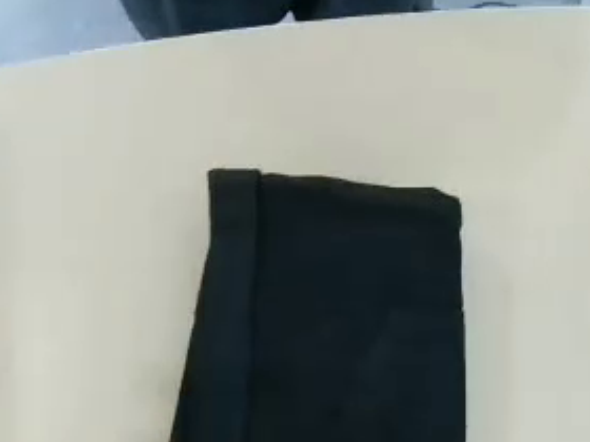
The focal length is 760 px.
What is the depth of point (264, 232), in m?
0.427
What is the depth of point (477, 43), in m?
0.508
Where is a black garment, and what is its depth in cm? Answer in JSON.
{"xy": [319, 430], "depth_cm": 41.8}
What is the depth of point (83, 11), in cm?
147.5
